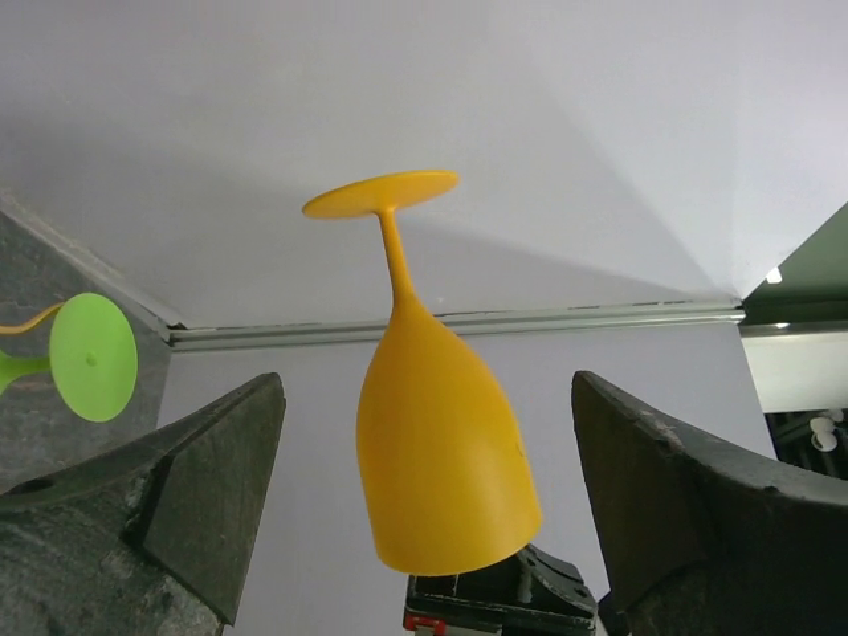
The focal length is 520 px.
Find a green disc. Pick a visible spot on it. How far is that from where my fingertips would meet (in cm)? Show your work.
Where the fingertips would meet: pixel (423, 384), depth: about 14.9 cm
Green disc: pixel (93, 341), depth: about 29.7 cm
Forward = object depth - fingertip depth = 29.7 - 14.9 = 14.8 cm
Right of the fingertips: about -19.4 cm
Down from the fingertips: about -0.5 cm
Distance = sqrt(forward^2 + right^2 + down^2) = sqrt(14.8^2 + (-19.4)^2 + (-0.5)^2) = 24.4 cm
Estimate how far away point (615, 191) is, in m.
0.565
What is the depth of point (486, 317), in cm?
84.4
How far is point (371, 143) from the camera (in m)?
0.483
